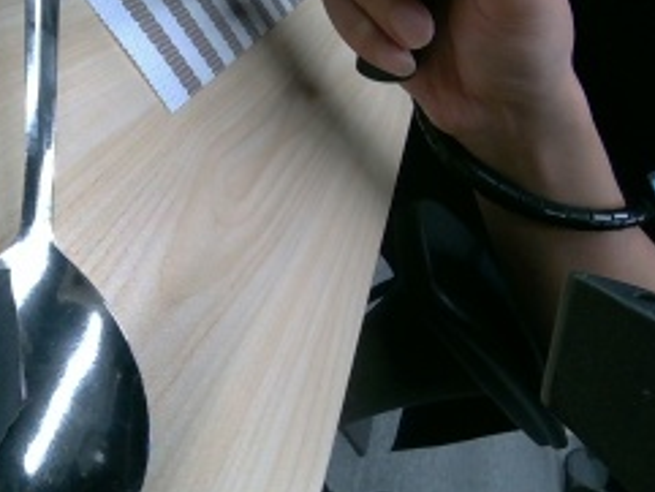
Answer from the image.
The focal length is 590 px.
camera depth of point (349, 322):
21.0cm
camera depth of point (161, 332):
13.0cm
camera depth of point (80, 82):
13.8cm
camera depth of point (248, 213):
18.2cm
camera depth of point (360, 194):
26.8cm
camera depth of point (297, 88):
25.4cm
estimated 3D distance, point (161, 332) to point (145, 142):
5.3cm
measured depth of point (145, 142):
15.1cm
